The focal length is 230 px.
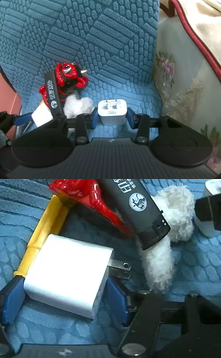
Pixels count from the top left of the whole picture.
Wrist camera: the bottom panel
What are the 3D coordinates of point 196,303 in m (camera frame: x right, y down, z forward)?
(0.039, 0.016, 0.099)

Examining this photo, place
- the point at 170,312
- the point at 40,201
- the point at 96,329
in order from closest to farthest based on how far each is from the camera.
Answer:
the point at 170,312 < the point at 96,329 < the point at 40,201

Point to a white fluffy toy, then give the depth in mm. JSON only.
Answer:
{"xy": [181, 214], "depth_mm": 172}

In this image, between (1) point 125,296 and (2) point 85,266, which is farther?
(2) point 85,266

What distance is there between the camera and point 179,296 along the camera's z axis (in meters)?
0.177

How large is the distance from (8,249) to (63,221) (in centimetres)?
5.6

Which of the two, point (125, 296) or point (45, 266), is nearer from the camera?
point (125, 296)

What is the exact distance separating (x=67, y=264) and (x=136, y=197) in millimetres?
64

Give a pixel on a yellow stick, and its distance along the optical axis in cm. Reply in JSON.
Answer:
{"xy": [45, 231], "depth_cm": 18.6}

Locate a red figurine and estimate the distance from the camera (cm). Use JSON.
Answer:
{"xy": [81, 185], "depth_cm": 14.2}

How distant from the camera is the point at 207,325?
0.079m

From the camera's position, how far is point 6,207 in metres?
0.183

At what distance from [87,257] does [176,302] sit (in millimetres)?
73

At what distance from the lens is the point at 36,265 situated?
0.154 meters

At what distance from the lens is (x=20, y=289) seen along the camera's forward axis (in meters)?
0.142

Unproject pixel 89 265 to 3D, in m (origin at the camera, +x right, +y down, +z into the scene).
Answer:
(-0.014, -0.002, 0.156)

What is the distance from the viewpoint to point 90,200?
0.473ft

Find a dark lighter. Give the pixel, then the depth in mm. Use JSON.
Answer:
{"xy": [124, 191], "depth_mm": 142}

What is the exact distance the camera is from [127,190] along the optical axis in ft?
0.466

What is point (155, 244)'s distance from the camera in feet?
0.499

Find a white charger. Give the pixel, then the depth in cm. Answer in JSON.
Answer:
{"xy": [70, 276], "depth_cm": 15.1}

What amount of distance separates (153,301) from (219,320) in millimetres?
31
